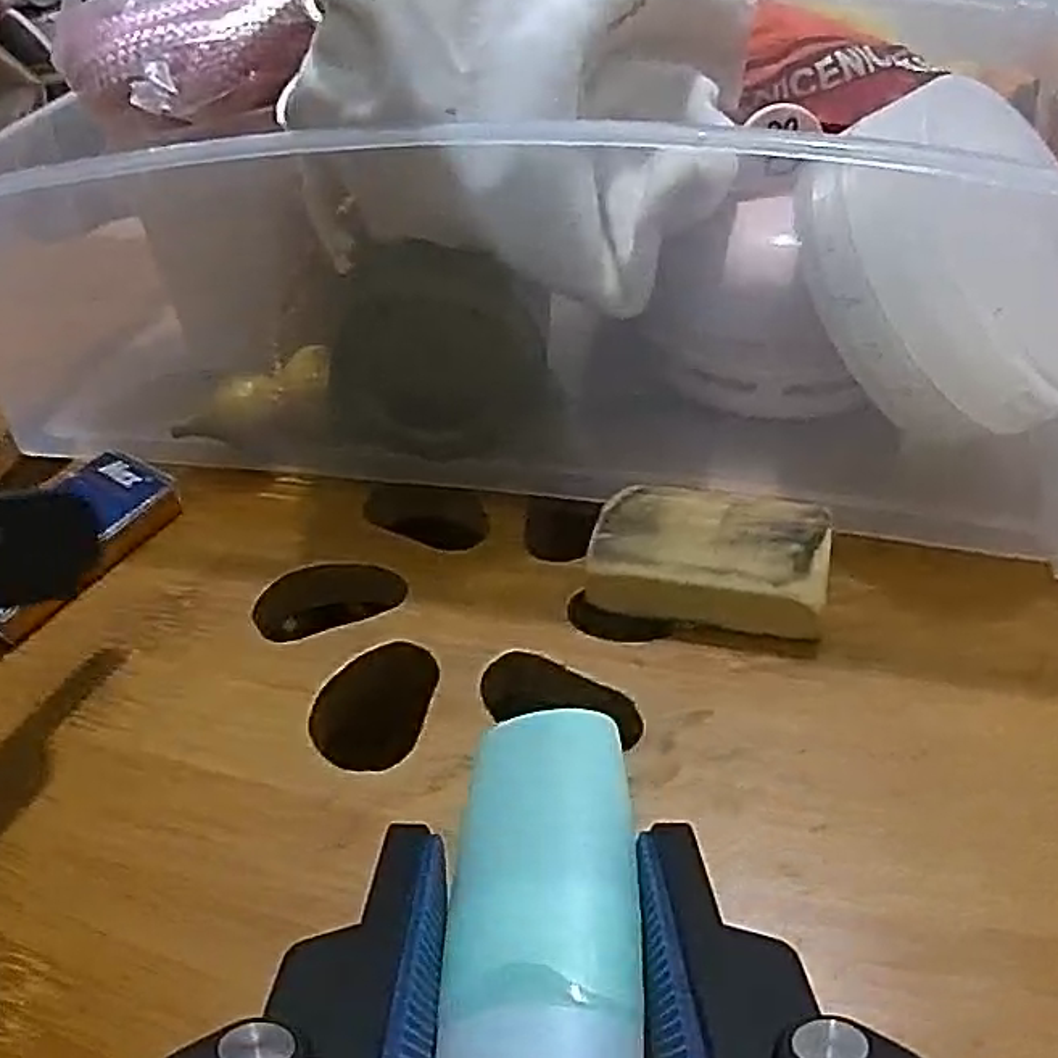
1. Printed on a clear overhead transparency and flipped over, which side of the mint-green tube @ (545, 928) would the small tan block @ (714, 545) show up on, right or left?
Left
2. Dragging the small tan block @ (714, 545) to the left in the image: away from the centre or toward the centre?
Toward the centre
